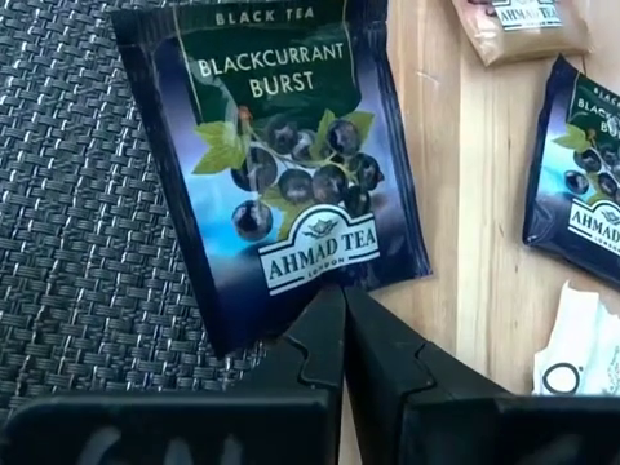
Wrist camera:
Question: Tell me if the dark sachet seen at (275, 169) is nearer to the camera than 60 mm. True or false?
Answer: false

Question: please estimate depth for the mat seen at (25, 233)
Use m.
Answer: 0.086 m

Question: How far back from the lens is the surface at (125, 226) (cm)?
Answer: 9.1 cm

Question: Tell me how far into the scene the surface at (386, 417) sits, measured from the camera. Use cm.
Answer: 6.8 cm

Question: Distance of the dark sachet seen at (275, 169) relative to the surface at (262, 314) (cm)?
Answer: 3.2 cm

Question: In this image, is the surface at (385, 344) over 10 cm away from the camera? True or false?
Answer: false

